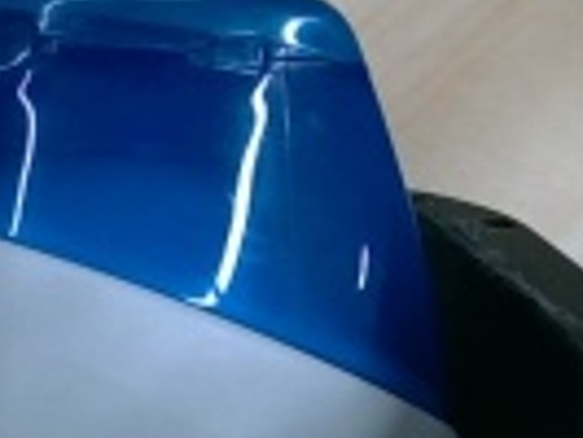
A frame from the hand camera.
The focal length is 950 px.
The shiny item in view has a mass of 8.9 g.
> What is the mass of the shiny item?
8.9 g
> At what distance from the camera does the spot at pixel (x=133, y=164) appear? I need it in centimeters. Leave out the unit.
7.0
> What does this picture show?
It is a blurry close-up of a glossy blue curved object with bright reflections, with a pale grey area below it, a dark piece to the right and a light beige surface behind.
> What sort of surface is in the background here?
There is a pale beige surface that looks like light wood.
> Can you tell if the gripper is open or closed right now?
No, the gripper's state can't be made out from this close-up view.
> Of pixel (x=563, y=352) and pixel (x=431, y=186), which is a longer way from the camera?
pixel (x=431, y=186)
